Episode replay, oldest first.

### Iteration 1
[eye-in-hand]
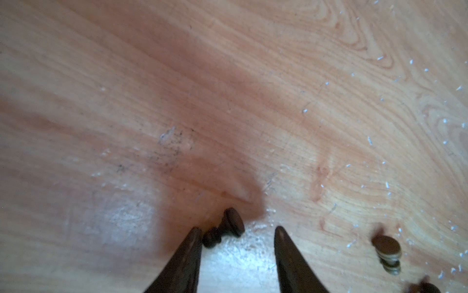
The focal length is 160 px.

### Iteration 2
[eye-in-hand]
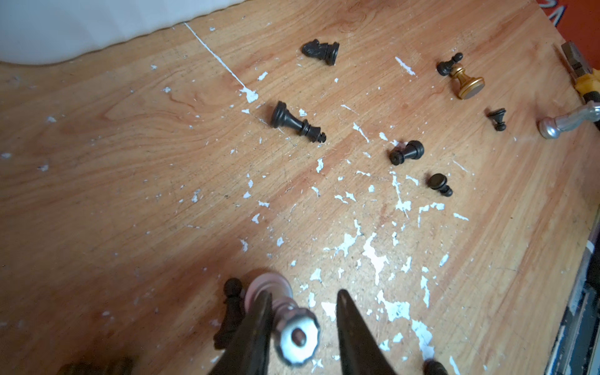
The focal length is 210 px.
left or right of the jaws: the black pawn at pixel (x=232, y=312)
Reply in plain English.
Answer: To center on the black pawn at pixel (x=232, y=312), the arm must translate left.

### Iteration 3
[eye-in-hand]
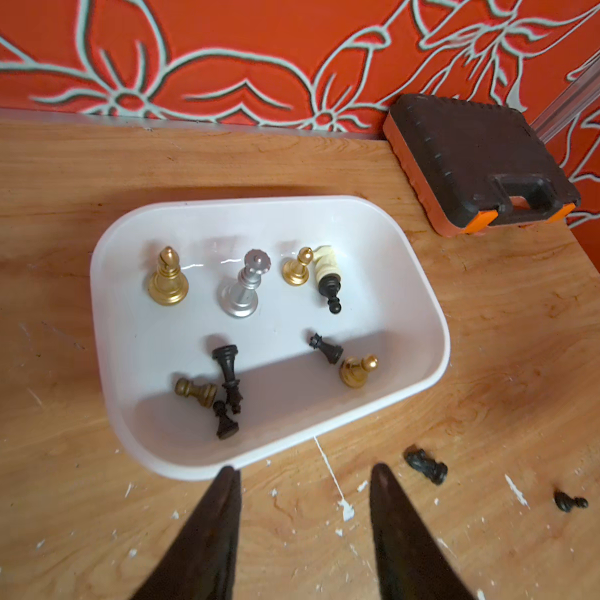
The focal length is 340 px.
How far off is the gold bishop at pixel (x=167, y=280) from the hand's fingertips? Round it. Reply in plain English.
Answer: Distance from the fingertips to the gold bishop at pixel (x=167, y=280): 19 cm.

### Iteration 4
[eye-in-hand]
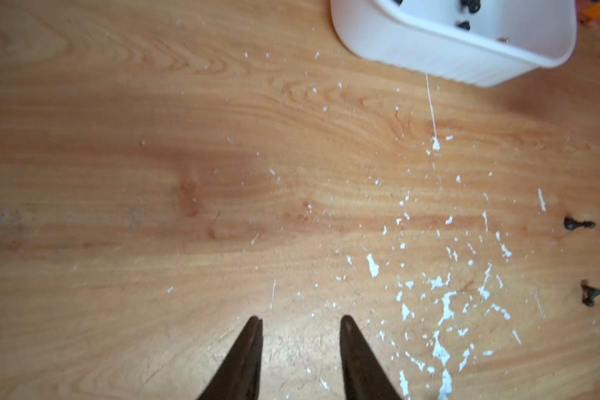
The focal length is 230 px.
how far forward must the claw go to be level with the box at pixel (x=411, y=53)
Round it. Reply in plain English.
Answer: Only counting the approach direction, the box at pixel (x=411, y=53) is forward of the fingertip plane by 17 cm.
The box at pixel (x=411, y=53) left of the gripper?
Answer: Nope

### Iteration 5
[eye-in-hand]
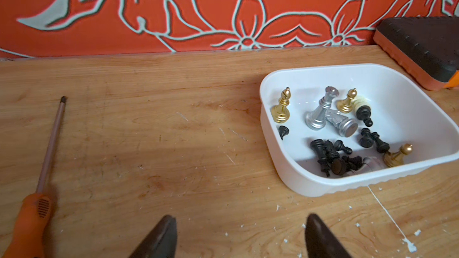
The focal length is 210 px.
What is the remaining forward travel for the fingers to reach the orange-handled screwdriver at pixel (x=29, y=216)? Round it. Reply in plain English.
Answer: The fingertips would come level with the orange-handled screwdriver at pixel (x=29, y=216) after a forward move of 7 cm.

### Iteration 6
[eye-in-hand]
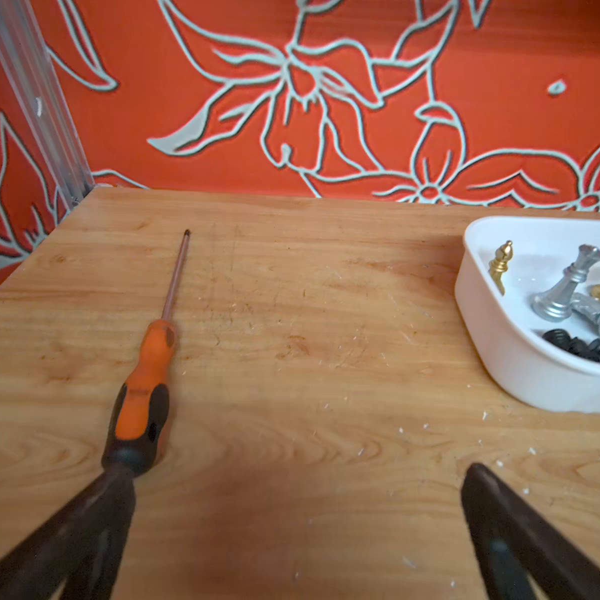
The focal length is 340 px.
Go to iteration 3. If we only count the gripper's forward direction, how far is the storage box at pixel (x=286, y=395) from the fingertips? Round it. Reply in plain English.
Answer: The fingertips would come level with the storage box at pixel (x=286, y=395) after a forward move of 14 cm.
